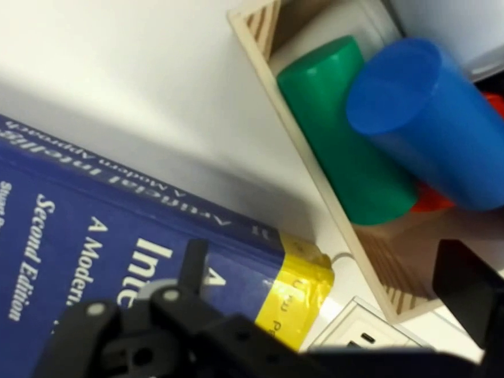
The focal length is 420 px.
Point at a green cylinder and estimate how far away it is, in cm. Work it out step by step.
Location: (374, 186)
Endpoints: (310, 51), (394, 218)
Apparent span = √((394 − 310)² + (218 − 51)²) = 187 px
Physical span ≈ 6.8 cm
Distance = focal length × physical span / apparent span = 420 × 6.8 / 187 = 15.3 cm
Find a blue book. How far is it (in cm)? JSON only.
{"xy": [26, 227], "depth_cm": 17.4}
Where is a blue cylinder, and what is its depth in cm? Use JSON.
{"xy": [419, 110], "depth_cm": 11.7}
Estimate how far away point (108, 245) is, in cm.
17.5
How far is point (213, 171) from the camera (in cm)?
21.0
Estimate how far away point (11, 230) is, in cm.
17.4
